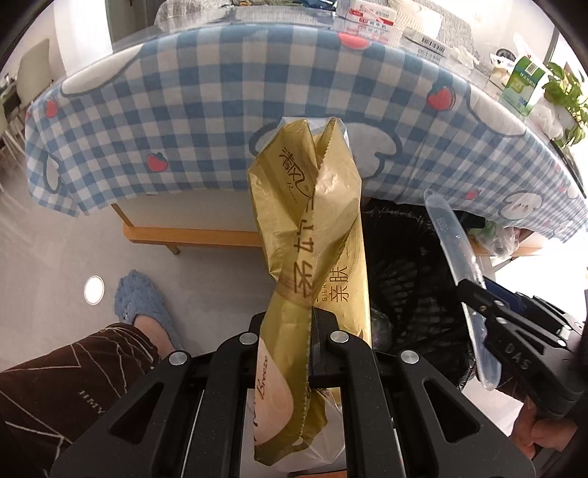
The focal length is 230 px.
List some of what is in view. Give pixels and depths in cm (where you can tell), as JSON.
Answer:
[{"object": "black bag", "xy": [408, 279], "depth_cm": 35.7}, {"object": "crumpled gold wrapper", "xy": [312, 235], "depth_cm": 7.9}, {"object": "green carton", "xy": [521, 85]}]

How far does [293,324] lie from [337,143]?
0.276 feet

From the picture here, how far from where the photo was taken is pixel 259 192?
120 millimetres

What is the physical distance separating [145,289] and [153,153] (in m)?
0.36

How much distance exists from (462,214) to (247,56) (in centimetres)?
45.3

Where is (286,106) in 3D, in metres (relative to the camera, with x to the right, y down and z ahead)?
(-0.004, -0.096, 0.140)

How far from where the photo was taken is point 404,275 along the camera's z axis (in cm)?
36.1

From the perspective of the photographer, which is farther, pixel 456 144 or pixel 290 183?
pixel 456 144

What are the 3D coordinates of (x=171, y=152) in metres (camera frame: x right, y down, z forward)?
(-0.107, -0.079, 0.170)

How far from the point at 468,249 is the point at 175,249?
55.7cm

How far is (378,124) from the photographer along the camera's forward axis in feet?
0.49

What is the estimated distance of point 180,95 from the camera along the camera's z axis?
12.3 centimetres

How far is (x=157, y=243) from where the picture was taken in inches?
14.10

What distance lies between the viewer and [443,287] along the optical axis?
29.6 centimetres

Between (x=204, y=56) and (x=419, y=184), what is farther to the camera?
(x=419, y=184)

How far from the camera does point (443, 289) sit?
0.30 metres

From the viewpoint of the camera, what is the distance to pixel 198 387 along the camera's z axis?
63 mm

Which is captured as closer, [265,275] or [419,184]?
[419,184]
